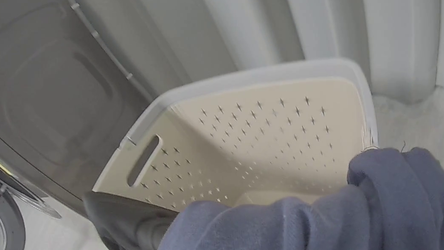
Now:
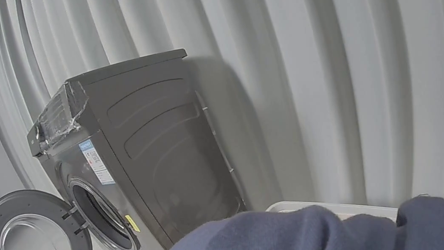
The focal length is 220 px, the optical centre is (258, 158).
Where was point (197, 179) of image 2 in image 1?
[72, 93]
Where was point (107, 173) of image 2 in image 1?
out of view
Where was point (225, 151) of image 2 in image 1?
[120, 55]
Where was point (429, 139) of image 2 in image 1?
out of view
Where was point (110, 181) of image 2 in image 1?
out of view
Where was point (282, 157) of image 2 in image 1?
[187, 43]
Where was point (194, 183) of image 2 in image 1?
[68, 98]
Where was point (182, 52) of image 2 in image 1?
out of view
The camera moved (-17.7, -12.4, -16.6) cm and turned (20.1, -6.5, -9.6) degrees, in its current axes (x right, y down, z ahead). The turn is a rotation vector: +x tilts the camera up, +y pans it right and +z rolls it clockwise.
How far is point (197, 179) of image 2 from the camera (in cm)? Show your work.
Same point in image 1: (72, 93)
Lens distortion: too large to triangulate
Estimated depth ~ 65.6 cm
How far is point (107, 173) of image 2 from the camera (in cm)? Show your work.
Same point in image 1: out of view, so can't triangulate
Estimated depth ~ 42.0 cm
